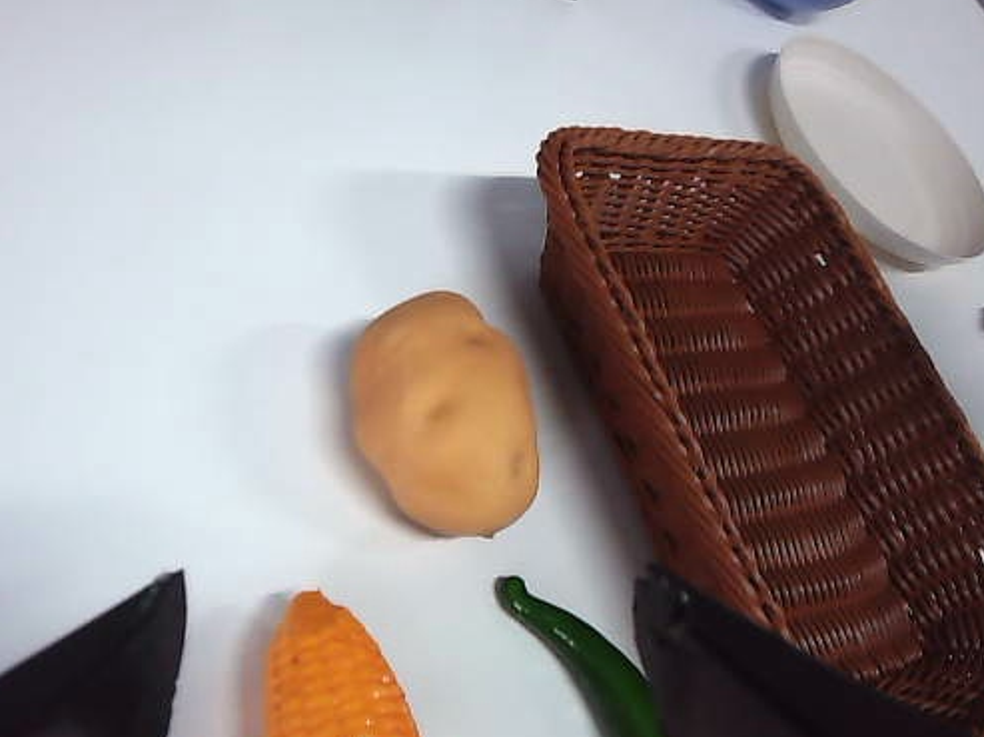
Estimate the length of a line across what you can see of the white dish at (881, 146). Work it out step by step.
Real span ≈ 19.9 cm
Edge pixels: (781, 49), (971, 259)
Span in pixels = sqrt((971 - 781)^2 + (259 - 49)^2) = 283 px
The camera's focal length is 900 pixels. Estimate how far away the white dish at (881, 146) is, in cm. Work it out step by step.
Depth = focal length * real span / span in pixels = 900 * 19.9 / 283 = 63.3 cm
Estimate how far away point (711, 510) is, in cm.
31.9
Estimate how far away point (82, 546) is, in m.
0.289
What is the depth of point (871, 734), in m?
0.085
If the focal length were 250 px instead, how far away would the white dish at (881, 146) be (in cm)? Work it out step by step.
Depth = focal length * real span / span in pixels = 250 * 19.9 / 283 = 17.6 cm
